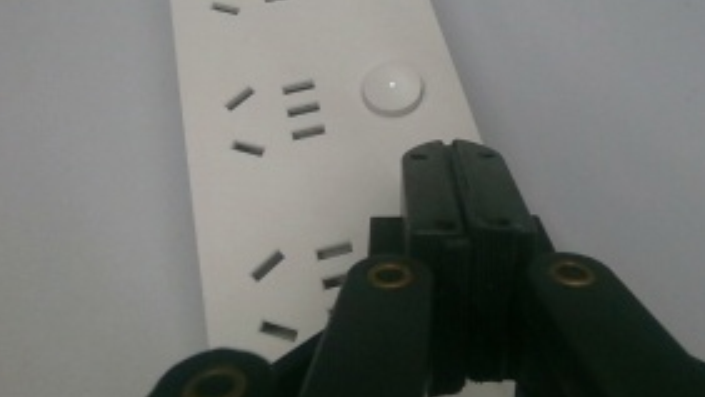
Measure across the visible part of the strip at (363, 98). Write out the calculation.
Physical size ~ 6.7 cm
Opposite edges: (184, 120), (462, 87)
Size in the image = sqrt((462 - 184)**2 + (120 - 87)**2) = 280 px
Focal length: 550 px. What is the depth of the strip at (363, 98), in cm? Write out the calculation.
Depth = focal length * physical size / size in the image = 550 * 6.7 / 280 = 13.2 cm
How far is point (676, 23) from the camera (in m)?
0.181
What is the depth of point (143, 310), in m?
0.140
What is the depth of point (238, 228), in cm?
11.7
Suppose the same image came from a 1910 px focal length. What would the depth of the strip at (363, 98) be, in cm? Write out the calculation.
Depth = focal length * physical size / size in the image = 1910 * 6.7 / 280 = 45.7 cm
